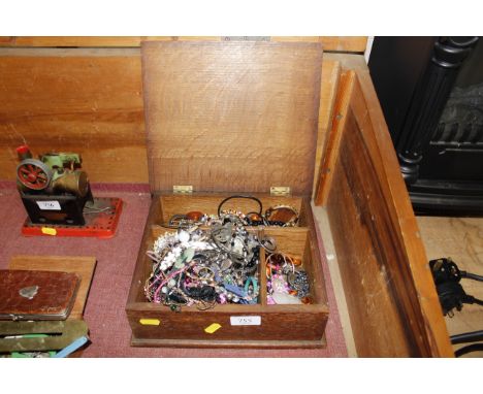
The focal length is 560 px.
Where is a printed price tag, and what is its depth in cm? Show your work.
Location: (245, 320)
Edges: (230, 320), (260, 321)
Size in the image = √((260 - 230)² + (321 - 320)²) = 30 px
Actual size ≈ 4.1 cm
Distance from the camera = focal length × actual size / size in the image = 560 × 4.1 / 30 = 76.5 cm
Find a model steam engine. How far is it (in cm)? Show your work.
Location: (53, 187)
Edges: (19, 146), (84, 224)
Size in the image = √((84 - 19)² + (224 - 146)²) = 102 px
Actual size ≈ 15.9 cm
Distance from the camera = focal length × actual size / size in the image = 560 × 15.9 / 102 = 87.3 cm
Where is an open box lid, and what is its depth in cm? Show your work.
Location: (232, 116)
Edges: (146, 113), (317, 118)
Size in the image = √((317 - 146)² + (118 - 113)²) = 171 px
Actual size ≈ 26.6 cm
Distance from the camera = focal length × actual size / size in the image = 560 × 26.6 / 171 = 87.1 cm
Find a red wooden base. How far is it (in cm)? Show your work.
Location: (91, 226)
Edges: (23, 234), (120, 215)
Size in the image = √((120 - 23)² + (234 - 215)²) = 99 px
Actual size ≈ 16.7 cm
Distance from the camera = focal length × actual size / size in the image = 560 × 16.7 / 99 = 94.5 cm
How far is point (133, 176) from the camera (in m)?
1.011
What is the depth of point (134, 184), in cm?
102.2
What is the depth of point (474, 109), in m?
1.030
